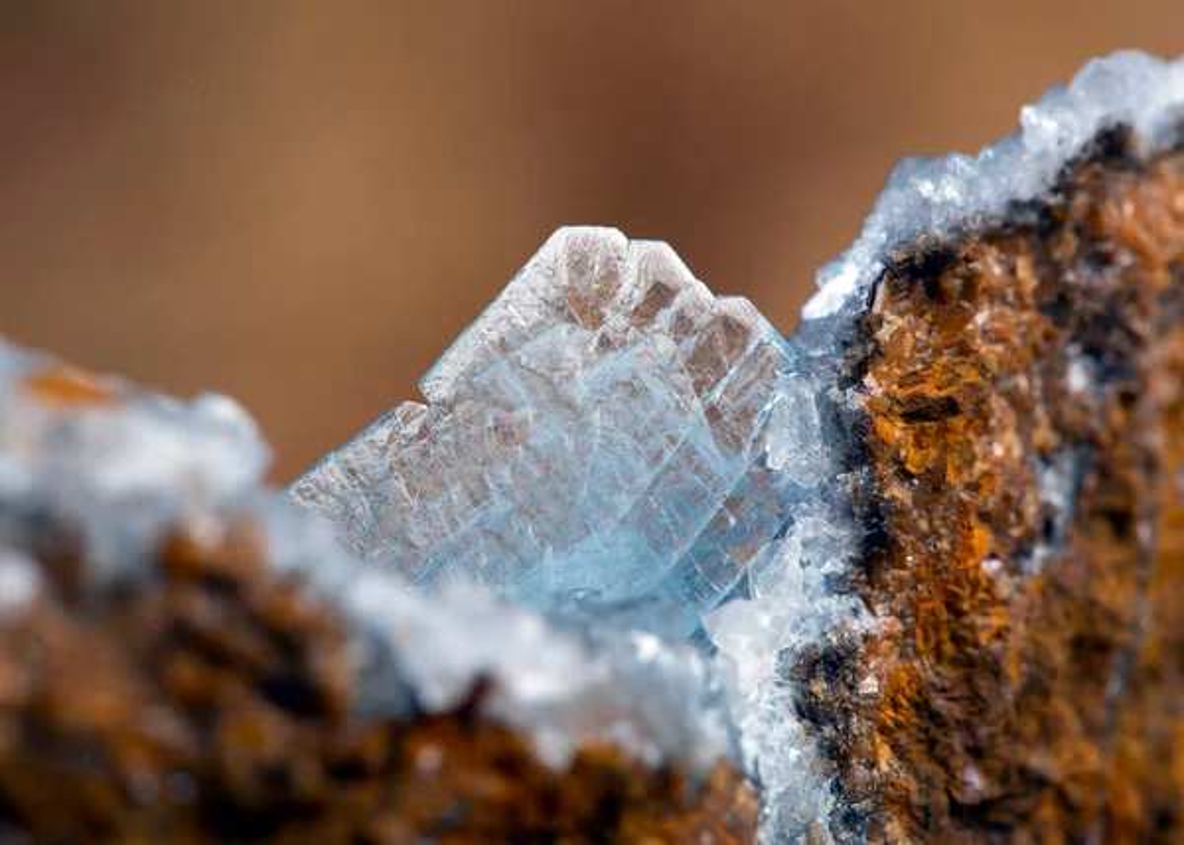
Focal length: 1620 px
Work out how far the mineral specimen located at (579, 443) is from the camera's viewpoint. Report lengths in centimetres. 3.2 cm
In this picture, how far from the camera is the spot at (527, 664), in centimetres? 2.5 cm
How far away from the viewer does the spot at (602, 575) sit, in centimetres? 3.1 cm
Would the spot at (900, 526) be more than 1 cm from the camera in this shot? yep
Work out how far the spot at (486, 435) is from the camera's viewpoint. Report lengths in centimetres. 3.3 cm
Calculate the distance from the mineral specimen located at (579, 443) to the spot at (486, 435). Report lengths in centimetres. 0.2 cm
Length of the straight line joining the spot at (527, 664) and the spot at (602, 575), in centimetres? 0.6 cm
